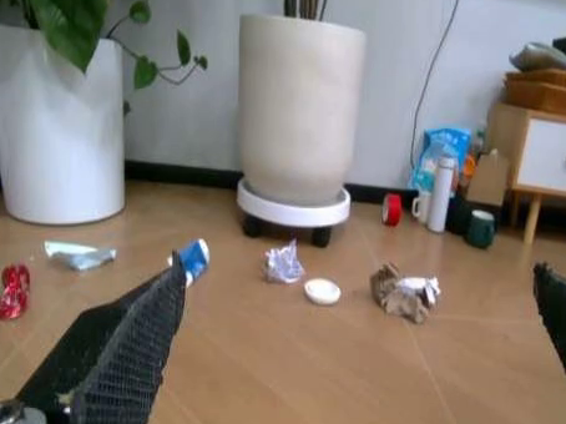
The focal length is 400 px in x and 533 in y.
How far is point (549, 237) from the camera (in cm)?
171.7
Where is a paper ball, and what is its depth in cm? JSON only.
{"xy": [284, 262], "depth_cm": 108.2}
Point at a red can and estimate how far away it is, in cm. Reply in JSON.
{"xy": [13, 289], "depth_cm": 83.1}
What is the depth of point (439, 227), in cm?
158.6
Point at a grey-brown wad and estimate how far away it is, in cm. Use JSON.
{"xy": [403, 292], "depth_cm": 102.6}
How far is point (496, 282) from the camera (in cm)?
126.5
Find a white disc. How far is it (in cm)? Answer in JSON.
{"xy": [322, 292], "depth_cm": 104.1}
